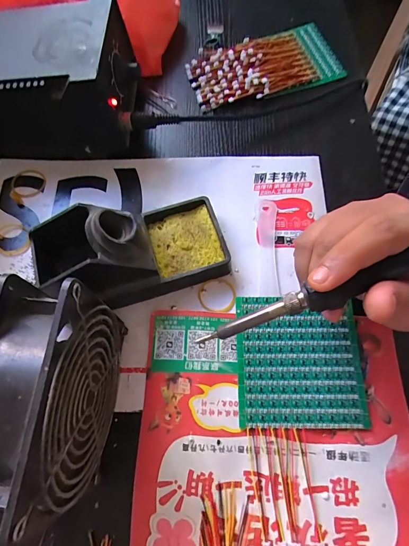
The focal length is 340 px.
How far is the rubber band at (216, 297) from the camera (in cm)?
29.6
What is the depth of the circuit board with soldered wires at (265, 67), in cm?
38.4
